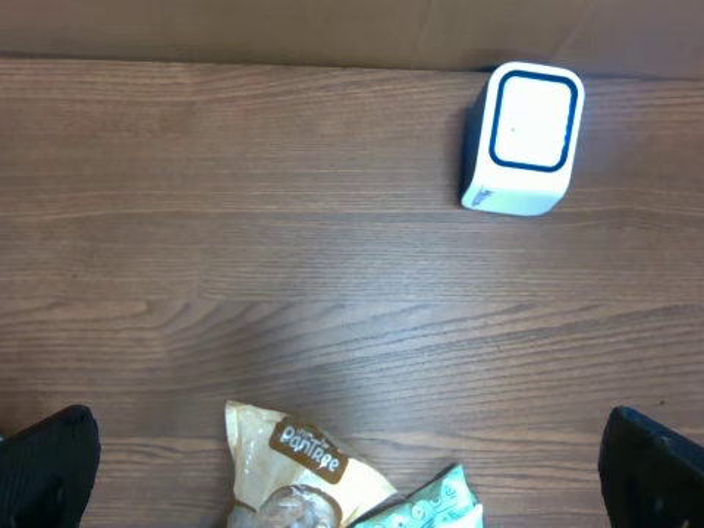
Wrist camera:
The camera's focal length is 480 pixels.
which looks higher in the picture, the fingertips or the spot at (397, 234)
The spot at (397, 234)
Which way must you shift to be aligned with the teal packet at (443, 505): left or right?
Right
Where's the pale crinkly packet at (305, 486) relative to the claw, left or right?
Left
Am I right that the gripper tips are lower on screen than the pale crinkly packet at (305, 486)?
No
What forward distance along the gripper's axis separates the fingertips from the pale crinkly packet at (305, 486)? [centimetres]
Approx. 19.3 cm
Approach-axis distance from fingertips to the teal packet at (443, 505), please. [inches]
Approx. 8.0 in
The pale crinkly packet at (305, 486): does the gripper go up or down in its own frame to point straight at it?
Down
